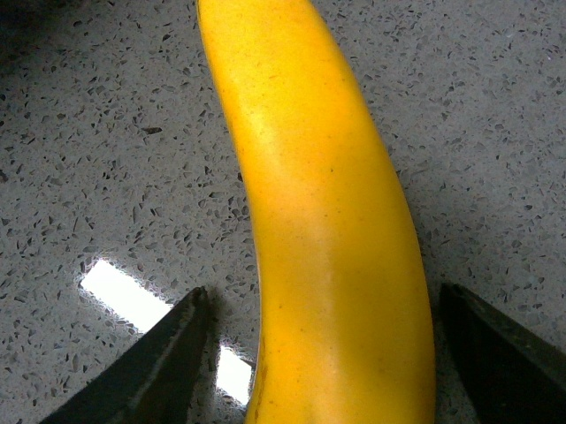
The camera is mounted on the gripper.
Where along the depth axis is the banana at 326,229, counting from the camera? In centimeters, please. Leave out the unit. 7.7
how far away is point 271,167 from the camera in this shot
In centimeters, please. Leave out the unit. 8.4
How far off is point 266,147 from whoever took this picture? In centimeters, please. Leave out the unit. 8.4
